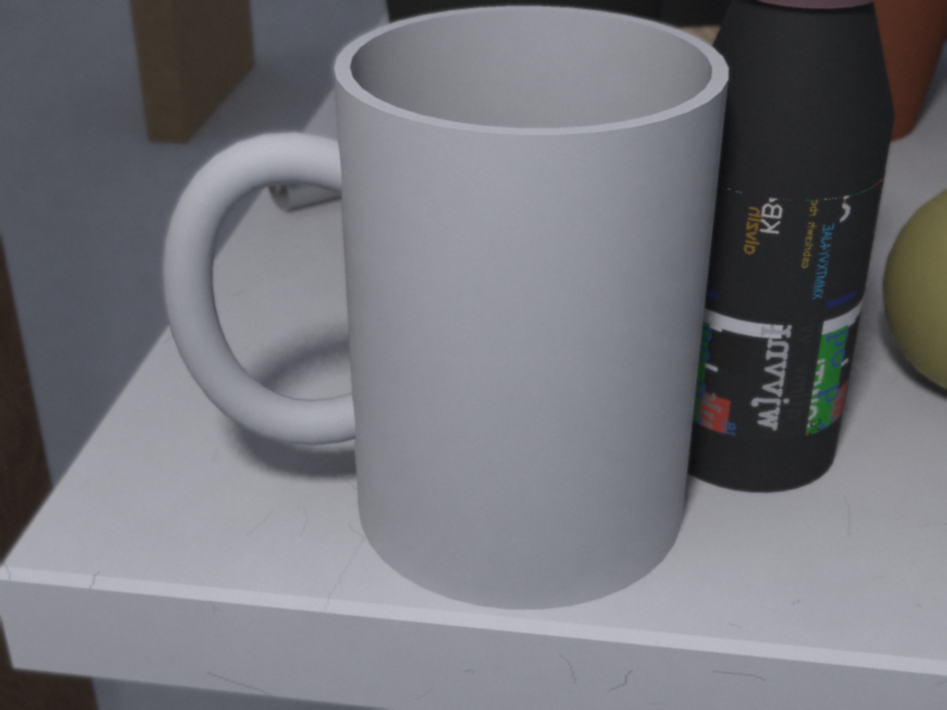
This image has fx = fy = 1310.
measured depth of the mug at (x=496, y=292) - 9.1 in
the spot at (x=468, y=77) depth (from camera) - 11.0 in
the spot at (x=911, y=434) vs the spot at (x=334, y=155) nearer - the spot at (x=334, y=155)
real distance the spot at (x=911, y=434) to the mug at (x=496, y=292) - 5.6 in
